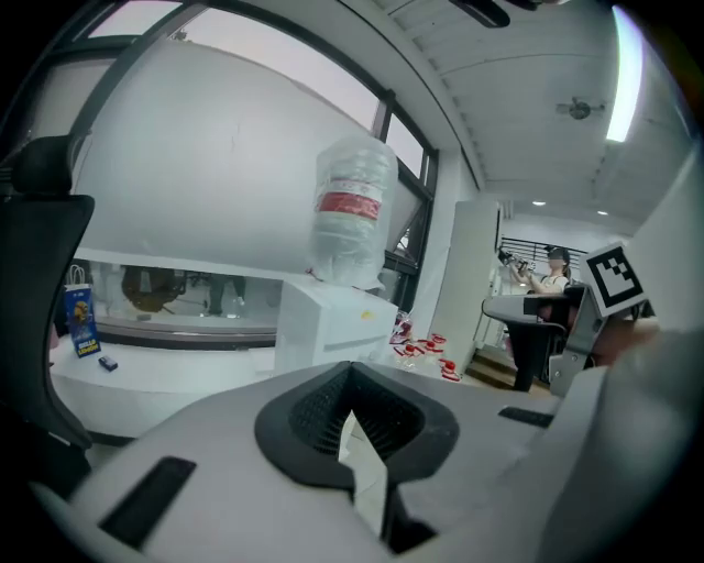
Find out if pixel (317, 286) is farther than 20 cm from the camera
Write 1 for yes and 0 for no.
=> 1
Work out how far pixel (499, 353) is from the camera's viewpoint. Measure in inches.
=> 70.6 in.
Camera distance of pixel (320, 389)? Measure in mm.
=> 78 mm.
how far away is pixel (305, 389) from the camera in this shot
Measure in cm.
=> 7.3 cm.
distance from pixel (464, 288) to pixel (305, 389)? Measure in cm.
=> 165.1 cm.
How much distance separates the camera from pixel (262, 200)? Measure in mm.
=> 745 mm.
